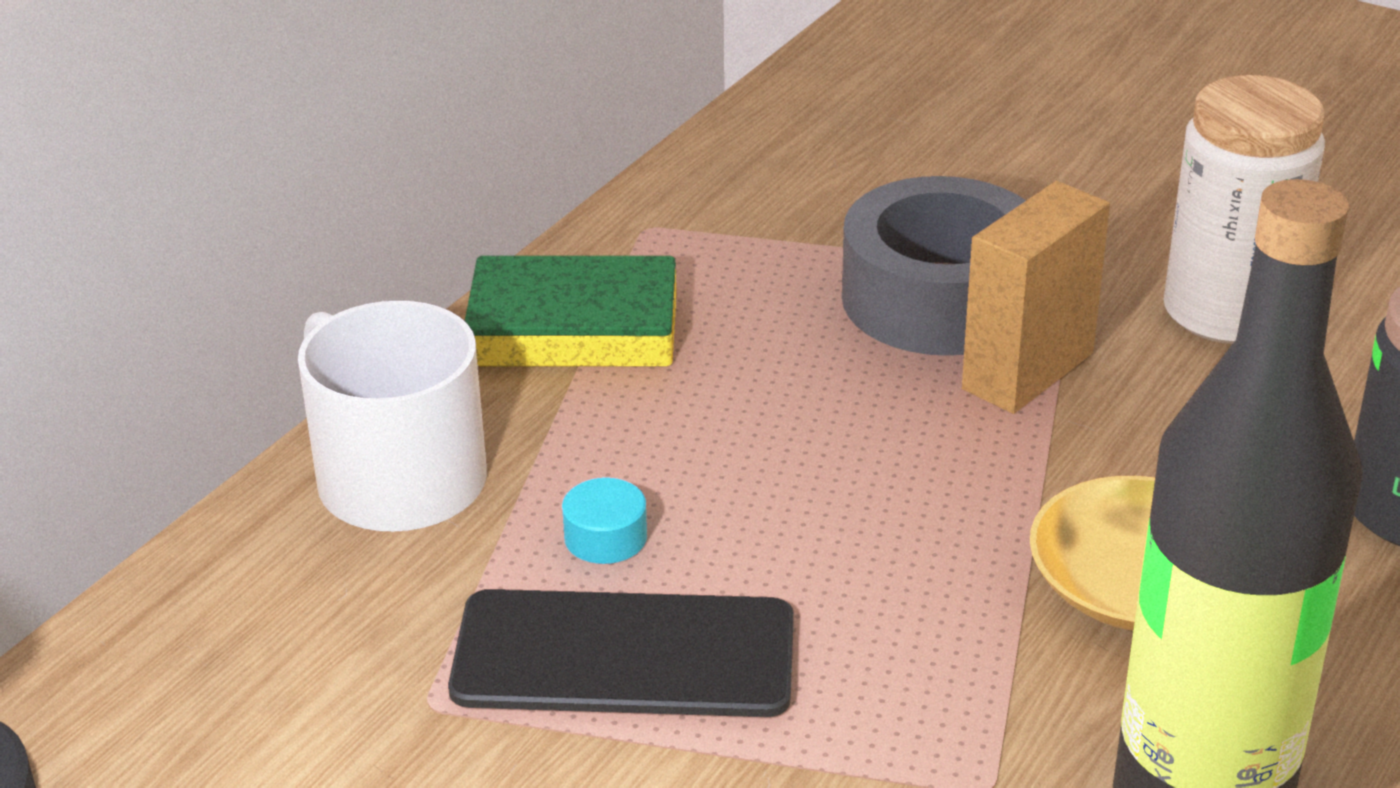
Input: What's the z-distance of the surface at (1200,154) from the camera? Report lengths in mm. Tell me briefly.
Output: Roughly 1169 millimetres.
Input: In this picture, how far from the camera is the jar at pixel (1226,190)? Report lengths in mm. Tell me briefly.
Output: 1166 millimetres from the camera.
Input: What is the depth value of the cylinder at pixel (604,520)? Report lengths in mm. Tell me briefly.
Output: 1072 millimetres or so.
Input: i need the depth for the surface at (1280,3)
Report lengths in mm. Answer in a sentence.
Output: That's 1561 millimetres.
